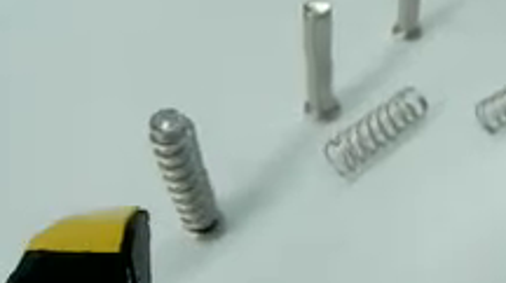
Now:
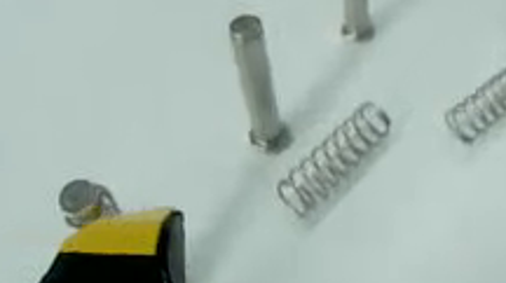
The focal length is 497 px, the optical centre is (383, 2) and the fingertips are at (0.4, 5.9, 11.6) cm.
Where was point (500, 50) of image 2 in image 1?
out of view
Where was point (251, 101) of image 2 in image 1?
[312, 74]
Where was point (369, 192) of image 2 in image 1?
[402, 166]
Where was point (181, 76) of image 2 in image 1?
[246, 51]
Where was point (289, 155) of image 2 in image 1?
[337, 125]
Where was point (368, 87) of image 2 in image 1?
[412, 77]
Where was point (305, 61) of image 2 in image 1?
[358, 52]
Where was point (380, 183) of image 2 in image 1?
[413, 159]
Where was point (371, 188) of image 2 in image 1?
[404, 162]
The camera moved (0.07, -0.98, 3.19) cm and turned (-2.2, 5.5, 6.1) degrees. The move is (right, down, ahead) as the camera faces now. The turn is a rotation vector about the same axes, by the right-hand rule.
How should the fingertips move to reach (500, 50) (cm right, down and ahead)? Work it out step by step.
Same point in image 1: out of view, so can't triangulate
Estimated depth ≈ 24.0 cm
Right of the camera ≈ 5.8 cm
Down from the camera ≈ 2.4 cm
From the fingertips = (right, down, depth) - fingertips = (5.8, 2.4, 24.0) - (0.4, 5.9, 11.6) = (5.4, -3.5, 12.4) cm
Would closing now pinch that exact spot? no
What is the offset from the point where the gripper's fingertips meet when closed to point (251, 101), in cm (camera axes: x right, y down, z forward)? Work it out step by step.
Same point in image 1: (312, 74)
Lens distortion: too large to triangulate
Estimated depth ≈ 17.5 cm
Right of the camera ≈ -4.8 cm
Down from the camera ≈ 3.6 cm
From the fingertips = (right, down, depth) - fingertips = (-4.8, 3.6, 17.5) - (0.4, 5.9, 11.6) = (-5.2, -2.3, 5.9) cm
Would closing now pinch that exact spot? no
